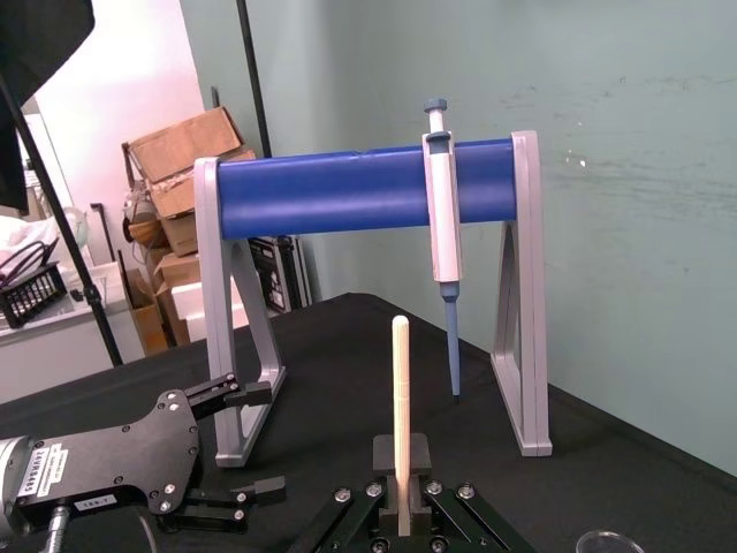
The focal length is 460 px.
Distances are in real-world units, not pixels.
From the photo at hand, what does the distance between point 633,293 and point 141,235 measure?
184.4 cm

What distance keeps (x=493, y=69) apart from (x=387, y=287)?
0.659m

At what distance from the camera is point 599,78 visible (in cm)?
63.0

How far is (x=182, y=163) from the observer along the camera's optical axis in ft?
5.184

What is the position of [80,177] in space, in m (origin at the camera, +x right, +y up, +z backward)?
(-1.403, 0.508, -2.152)

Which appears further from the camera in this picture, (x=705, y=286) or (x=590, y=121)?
(x=590, y=121)

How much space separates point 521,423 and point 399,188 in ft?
0.802

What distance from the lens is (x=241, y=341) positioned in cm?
68.0

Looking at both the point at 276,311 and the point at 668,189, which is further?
the point at 276,311

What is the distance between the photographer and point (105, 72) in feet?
6.900

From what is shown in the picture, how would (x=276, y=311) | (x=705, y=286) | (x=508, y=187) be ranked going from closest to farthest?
1. (x=508, y=187)
2. (x=705, y=286)
3. (x=276, y=311)

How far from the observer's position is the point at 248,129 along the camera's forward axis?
189.4 cm

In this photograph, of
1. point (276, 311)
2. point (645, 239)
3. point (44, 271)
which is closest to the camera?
point (645, 239)

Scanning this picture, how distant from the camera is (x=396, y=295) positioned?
125.7 centimetres

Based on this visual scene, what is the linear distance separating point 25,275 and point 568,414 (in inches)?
44.85

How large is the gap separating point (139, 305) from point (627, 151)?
1975mm

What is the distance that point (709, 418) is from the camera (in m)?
0.638

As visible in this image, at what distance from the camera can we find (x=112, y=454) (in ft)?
0.908

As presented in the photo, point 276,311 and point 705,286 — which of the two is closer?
point 705,286

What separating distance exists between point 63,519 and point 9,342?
930 mm

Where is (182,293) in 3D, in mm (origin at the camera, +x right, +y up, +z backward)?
(-657, -32, -1560)

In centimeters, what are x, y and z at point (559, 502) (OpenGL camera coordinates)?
(14.7, -17.4, -35.7)

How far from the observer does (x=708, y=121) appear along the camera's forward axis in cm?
54.0
